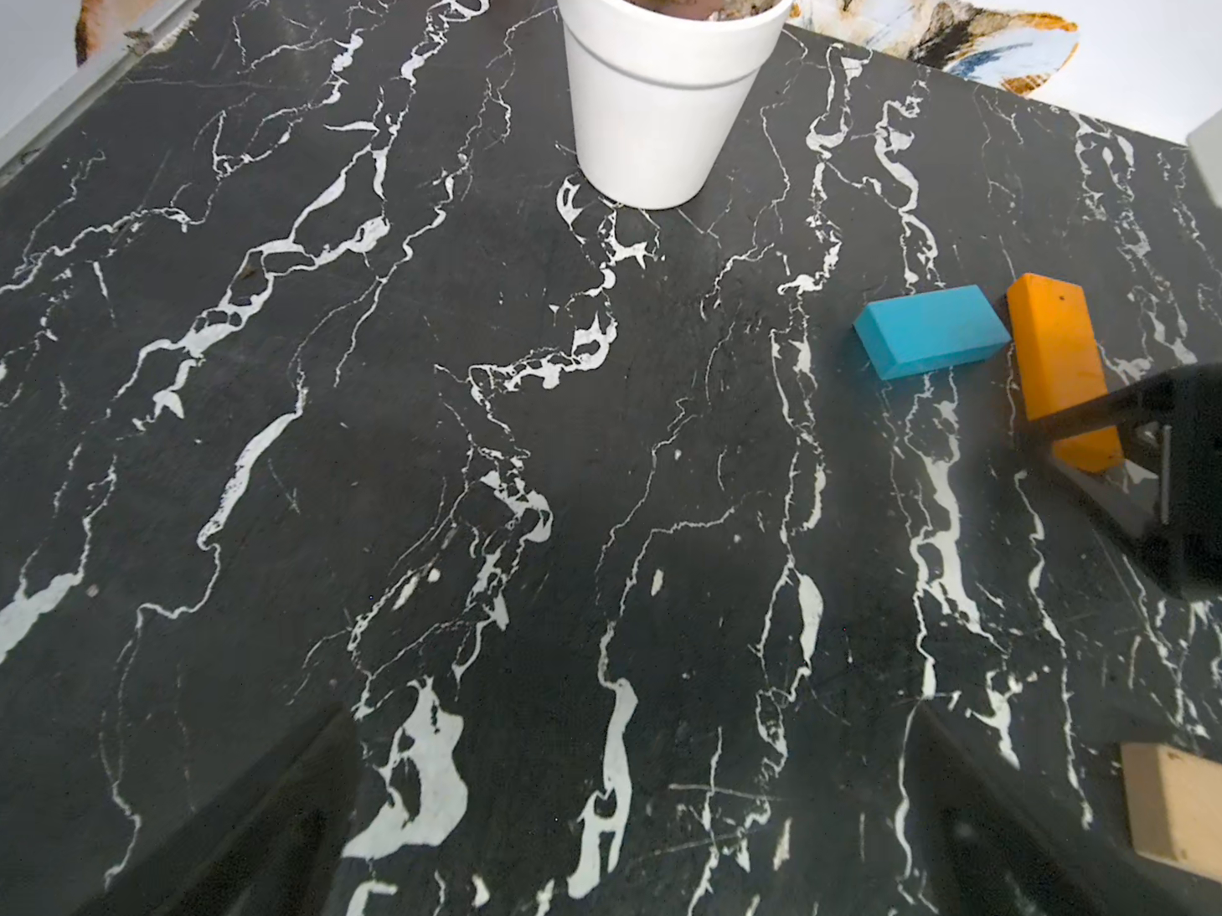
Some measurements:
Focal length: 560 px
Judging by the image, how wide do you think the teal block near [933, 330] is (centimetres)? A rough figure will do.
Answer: approximately 3 cm
